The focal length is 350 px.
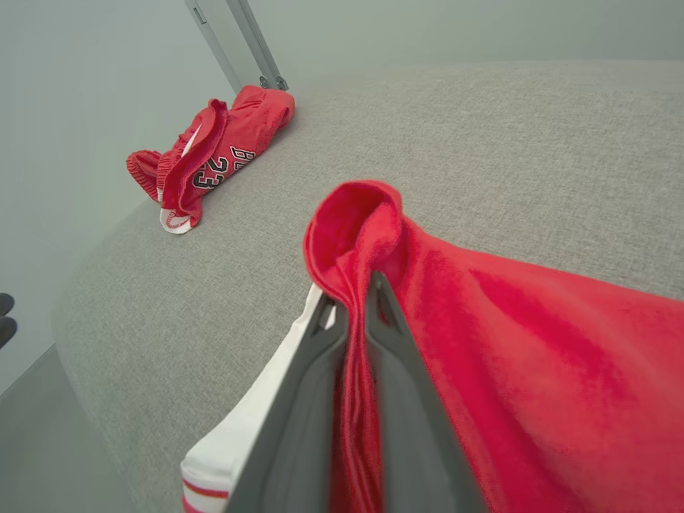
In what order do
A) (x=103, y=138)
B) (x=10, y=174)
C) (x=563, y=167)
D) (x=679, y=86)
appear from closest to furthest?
1. (x=563, y=167)
2. (x=679, y=86)
3. (x=10, y=174)
4. (x=103, y=138)

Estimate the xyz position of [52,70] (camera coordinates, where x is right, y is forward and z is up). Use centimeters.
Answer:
(-56.2, 65.8, 36.2)

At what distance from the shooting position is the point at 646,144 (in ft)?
0.66

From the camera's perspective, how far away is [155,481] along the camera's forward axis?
20.1 centimetres

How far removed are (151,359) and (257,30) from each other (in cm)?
95.9

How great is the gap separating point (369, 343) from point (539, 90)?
0.974 ft

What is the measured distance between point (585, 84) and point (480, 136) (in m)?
0.10

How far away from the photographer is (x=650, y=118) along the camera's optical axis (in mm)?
215

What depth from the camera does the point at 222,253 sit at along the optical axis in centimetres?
28.8

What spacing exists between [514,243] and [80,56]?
88.4 cm

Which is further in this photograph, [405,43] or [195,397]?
[405,43]

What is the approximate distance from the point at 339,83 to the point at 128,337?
381 mm

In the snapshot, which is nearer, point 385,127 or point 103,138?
point 385,127

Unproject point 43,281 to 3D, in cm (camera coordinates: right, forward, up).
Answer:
(-64.9, 75.1, -5.5)

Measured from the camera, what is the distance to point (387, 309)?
8.7 cm

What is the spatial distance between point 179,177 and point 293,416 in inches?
12.73

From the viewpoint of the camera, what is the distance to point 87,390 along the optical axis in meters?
0.27

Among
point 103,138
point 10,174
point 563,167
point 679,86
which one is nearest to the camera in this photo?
point 563,167

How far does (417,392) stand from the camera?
0.07 metres

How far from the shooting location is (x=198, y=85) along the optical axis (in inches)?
34.16

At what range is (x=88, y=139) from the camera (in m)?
0.74

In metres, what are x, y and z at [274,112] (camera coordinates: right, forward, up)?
(-0.071, 0.372, 0.153)
